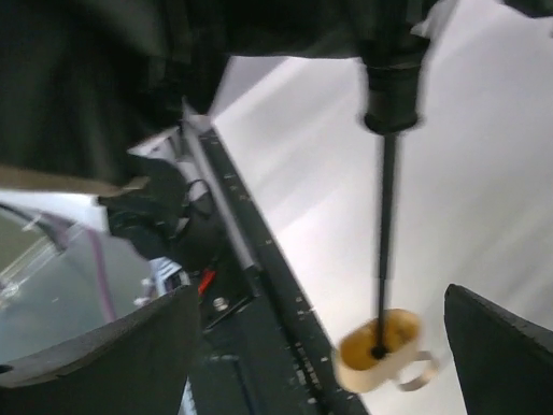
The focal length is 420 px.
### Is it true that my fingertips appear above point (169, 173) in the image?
No.

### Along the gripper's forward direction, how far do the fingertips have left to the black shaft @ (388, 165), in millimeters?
Approximately 39 mm.

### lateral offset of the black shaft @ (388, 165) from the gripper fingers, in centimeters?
2.6 cm right.

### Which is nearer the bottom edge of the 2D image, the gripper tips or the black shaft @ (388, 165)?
The gripper tips.

